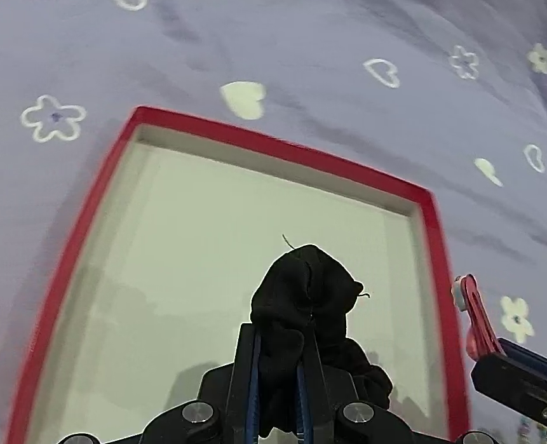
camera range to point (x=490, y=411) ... 21.0 cm.
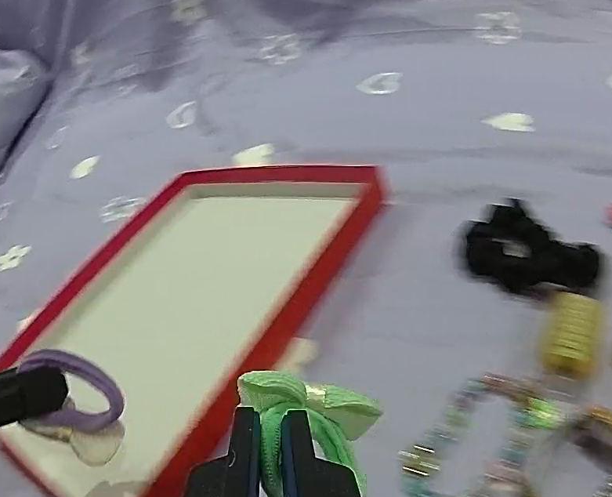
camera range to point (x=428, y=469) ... 18.5 cm.
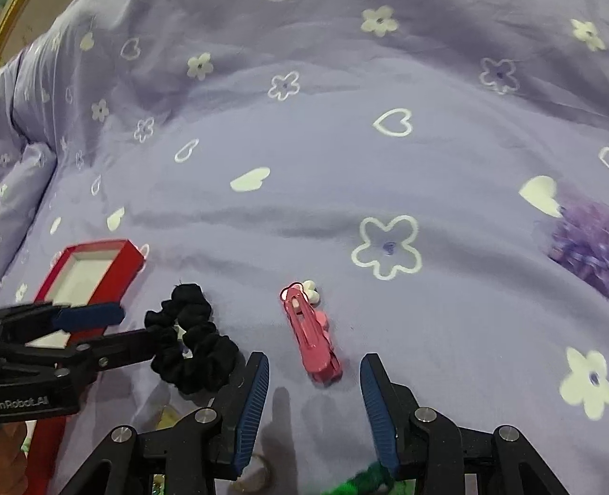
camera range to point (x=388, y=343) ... 13.5 cm.
